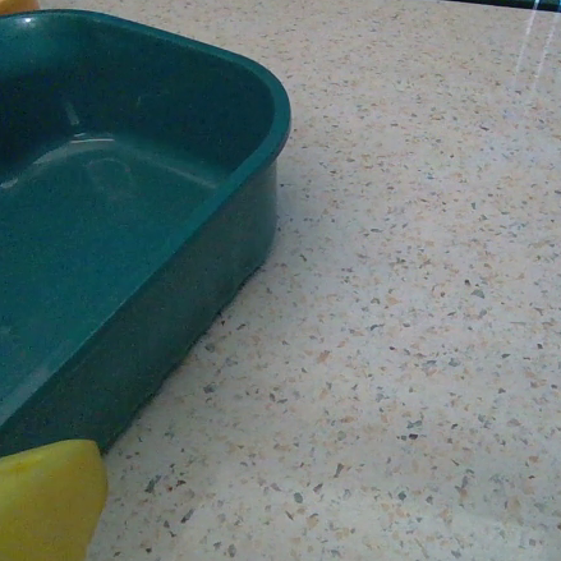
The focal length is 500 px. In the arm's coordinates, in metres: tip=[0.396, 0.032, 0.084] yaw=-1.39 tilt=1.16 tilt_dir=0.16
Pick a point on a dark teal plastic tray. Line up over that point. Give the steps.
Dark teal plastic tray: at (105, 147)
Spot straight below the gripper: (342, 552)
Gap right in the image ≈ -0.120 m
Gap up in the image ≈ 0.183 m
Image right, in the arm's axes = (cos(yaw), sin(yaw)) = (cos(-1.39), sin(-1.39)) = (0.180, -0.984)
Image up, in the arm's axes = (-sin(yaw), cos(yaw)) = (0.984, 0.180)
Move = gap right × image right + gap up × image up = -0.120 × (0.180, -0.984) + 0.183 × (0.984, 0.180) = (0.158, 0.151) m
Goal = tip + move = (0.396, 0.032) + (0.158, 0.151) = (0.554, 0.183) m
Distance to move = √(0.158² + 0.151²) = 0.219 m
Lined up to begin with (within 0.02 m)? 0.219 ≥ 0.02, so no
